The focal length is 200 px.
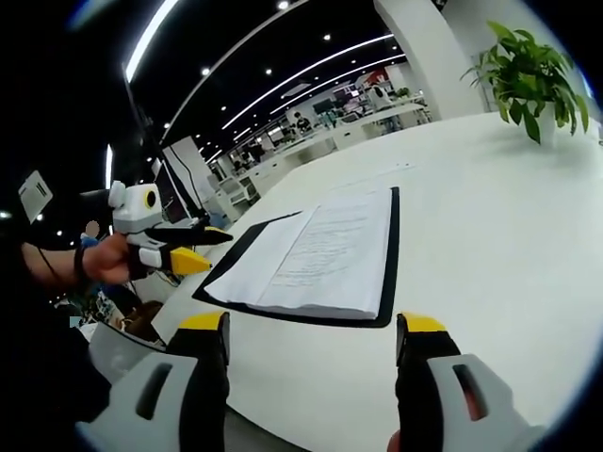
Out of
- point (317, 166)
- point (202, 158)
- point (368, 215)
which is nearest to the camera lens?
point (368, 215)

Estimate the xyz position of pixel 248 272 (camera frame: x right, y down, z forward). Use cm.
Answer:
(-12.6, 8.7, 39.6)

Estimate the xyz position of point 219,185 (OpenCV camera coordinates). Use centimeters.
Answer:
(-163.0, -83.1, 330.4)

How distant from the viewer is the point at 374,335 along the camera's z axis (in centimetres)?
17.5

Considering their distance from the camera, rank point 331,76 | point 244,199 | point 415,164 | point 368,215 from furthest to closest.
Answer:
point 331,76
point 244,199
point 415,164
point 368,215

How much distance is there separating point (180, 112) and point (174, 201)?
3.64m

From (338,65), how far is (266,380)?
7002 mm

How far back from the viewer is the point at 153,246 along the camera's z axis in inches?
7.37

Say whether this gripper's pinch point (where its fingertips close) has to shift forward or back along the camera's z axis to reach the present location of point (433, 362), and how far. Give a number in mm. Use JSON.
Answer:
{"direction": "back", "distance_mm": 82}

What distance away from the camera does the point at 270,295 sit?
0.955 feet

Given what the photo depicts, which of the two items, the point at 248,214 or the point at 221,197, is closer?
the point at 248,214

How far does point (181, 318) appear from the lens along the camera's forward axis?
37.8 centimetres

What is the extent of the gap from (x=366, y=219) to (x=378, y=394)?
0.28 meters

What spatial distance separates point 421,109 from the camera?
1700 mm

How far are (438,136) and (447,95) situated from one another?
213.2 centimetres

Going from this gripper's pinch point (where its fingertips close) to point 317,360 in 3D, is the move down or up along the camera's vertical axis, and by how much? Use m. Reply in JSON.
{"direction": "down", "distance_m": 0.076}

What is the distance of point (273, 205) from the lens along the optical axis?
0.75 m

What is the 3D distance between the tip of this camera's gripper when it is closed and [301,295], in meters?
0.14

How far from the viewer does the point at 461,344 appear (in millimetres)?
115

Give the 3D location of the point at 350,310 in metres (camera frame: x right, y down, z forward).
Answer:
(0.044, 0.085, 0.199)

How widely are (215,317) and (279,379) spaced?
0.516 ft

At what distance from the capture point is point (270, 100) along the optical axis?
198.08 inches

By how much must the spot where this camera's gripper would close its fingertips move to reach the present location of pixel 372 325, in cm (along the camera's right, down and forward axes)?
(6.3, 3.8, 6.0)

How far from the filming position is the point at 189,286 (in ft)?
1.67

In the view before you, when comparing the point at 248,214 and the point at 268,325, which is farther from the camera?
the point at 248,214

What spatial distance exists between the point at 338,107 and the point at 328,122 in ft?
1.74
